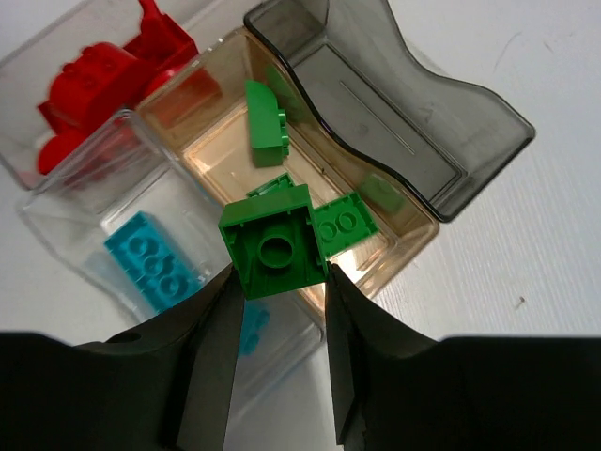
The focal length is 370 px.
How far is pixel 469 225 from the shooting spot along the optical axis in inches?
10.11

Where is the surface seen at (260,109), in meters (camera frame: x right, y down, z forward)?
(-0.025, -0.077, 0.233)

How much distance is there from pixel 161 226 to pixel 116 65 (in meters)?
0.105

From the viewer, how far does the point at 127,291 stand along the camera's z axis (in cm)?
24.6

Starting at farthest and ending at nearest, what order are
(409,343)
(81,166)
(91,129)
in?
(91,129), (81,166), (409,343)

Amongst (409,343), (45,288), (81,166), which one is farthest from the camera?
(45,288)

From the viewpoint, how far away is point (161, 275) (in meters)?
0.226

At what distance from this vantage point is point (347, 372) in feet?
0.261

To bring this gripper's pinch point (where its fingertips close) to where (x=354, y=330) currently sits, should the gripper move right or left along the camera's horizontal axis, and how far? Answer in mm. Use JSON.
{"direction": "right", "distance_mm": 18}

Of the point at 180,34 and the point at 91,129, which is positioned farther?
the point at 180,34

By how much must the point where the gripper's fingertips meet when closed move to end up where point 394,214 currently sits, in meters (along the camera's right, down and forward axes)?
(0.065, -0.027, 0.078)

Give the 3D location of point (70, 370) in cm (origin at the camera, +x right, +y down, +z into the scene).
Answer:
(-2.5, 1.5, 4.0)

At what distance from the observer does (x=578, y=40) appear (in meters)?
0.281

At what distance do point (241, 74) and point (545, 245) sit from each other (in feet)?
0.783

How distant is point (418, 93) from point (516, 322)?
0.552 feet

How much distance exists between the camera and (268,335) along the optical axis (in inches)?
9.52

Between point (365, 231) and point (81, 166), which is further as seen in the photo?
point (365, 231)

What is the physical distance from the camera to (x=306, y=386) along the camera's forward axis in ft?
0.780

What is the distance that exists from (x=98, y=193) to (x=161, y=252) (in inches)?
2.19

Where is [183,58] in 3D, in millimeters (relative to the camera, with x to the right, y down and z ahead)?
(-82, -121, 256)

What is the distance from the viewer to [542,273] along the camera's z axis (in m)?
0.251

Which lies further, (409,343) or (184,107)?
(184,107)

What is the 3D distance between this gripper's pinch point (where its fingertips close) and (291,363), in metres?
0.108

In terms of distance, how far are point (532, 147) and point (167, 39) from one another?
268mm

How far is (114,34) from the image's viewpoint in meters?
0.240

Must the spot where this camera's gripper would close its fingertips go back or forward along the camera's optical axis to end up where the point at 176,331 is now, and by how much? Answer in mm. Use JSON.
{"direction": "back", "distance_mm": 70}

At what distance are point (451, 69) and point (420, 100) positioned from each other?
2.11 inches
